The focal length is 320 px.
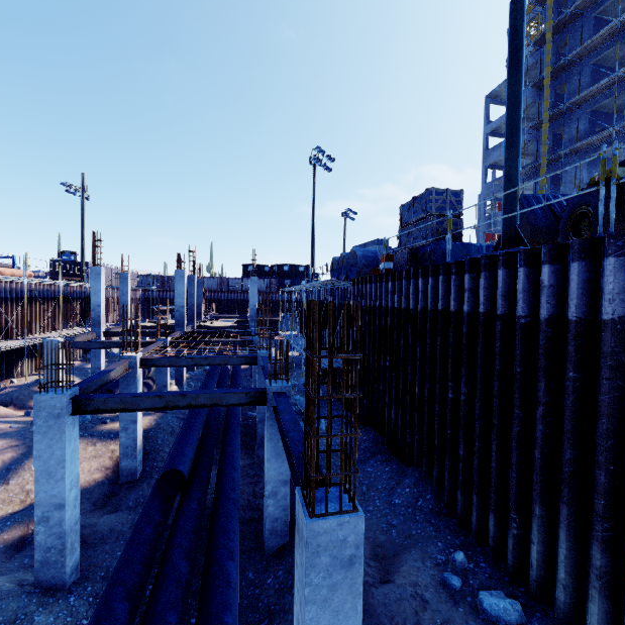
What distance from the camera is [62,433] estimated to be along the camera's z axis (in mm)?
7162

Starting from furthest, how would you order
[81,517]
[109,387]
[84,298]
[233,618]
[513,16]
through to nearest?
1. [84,298]
2. [109,387]
3. [81,517]
4. [513,16]
5. [233,618]

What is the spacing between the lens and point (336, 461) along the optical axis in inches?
440

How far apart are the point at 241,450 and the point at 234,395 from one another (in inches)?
334

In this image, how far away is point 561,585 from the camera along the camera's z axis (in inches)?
206

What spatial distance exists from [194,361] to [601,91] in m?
37.0

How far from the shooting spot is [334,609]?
3.30 m

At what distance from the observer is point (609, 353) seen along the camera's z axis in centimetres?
456

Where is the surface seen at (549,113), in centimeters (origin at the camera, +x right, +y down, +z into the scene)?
(2167, -1817, 2916)

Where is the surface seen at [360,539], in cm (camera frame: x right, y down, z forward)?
(50, 232, 332)

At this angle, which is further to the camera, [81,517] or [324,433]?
[324,433]

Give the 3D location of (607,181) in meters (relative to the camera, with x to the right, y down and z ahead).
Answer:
(7.51, -3.35, 8.15)

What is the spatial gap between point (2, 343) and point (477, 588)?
83.7ft

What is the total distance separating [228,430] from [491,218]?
39.1 metres

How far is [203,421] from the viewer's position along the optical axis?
11990mm

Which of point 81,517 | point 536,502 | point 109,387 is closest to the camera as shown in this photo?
point 536,502

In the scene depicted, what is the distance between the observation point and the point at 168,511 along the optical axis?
792 centimetres

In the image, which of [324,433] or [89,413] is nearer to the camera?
[89,413]

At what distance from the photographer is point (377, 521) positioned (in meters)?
8.24

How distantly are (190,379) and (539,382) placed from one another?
25.9m

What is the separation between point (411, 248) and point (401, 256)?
2.08 ft

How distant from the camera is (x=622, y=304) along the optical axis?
14.6ft

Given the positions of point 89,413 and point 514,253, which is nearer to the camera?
point 514,253
